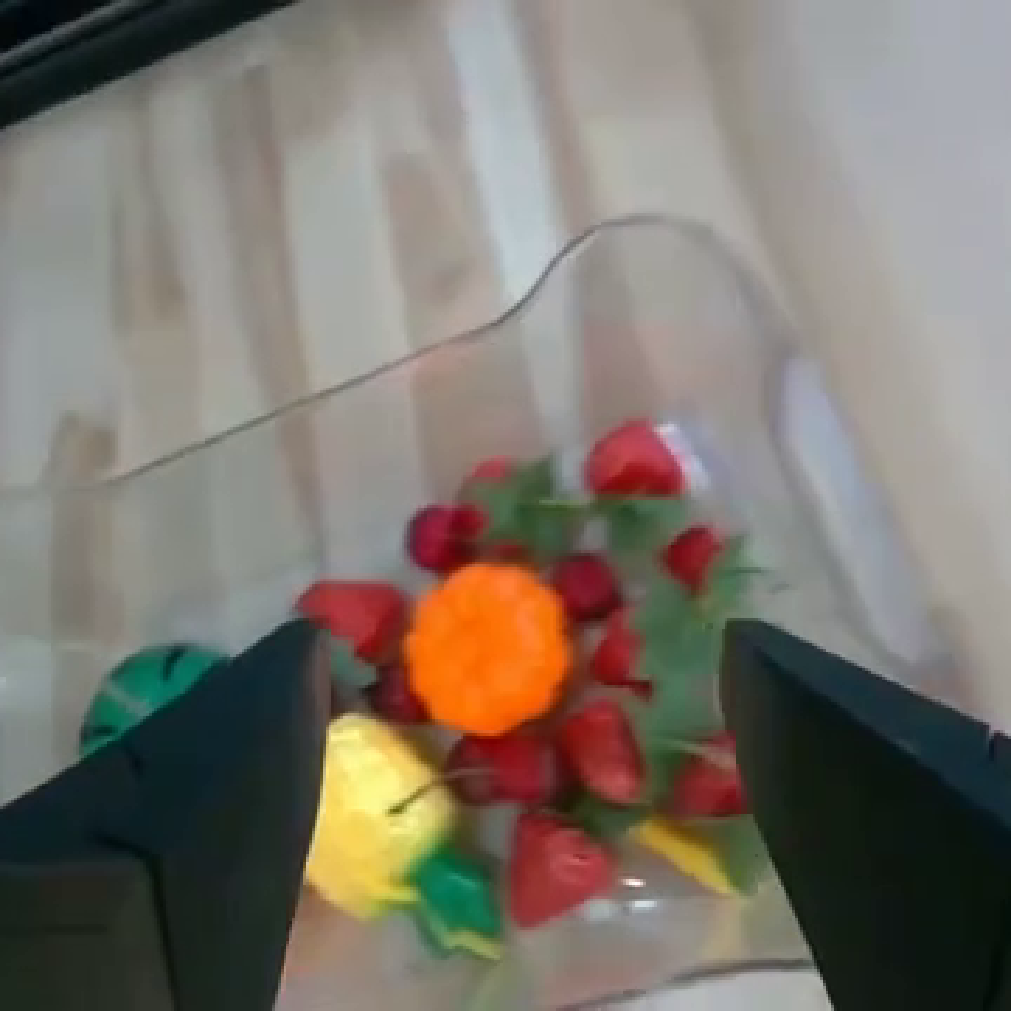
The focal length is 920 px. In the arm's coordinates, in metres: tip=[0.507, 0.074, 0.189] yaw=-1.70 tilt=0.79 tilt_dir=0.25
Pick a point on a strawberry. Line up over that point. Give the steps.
Strawberry: pixel (563, 869)
Going straight down, the gripper lands at: (701, 761)
Error right in the image: about -0.040 m
Error up in the image: about -0.028 m
Image right, in the arm's axes = (cos(yaw), sin(yaw)) = (cos(-1.70), sin(-1.70)) = (-0.129, -0.992)
Image up, in the arm's axes = (-sin(yaw), cos(yaw)) = (0.992, -0.129)
Move = error right * image right + error up * image up = -0.040 * (-0.129, -0.992) + (-0.028) * (0.992, -0.129) = (-0.023, 0.043) m
Goal = tip + move = (0.507, 0.074) + (-0.023, 0.043) = (0.484, 0.117) m
Distance to move = sqrt((-0.023)^2 + 0.043^2) = 0.049 m
Already lined up (within 0.02 m)? 0.049 >= 0.02, so no
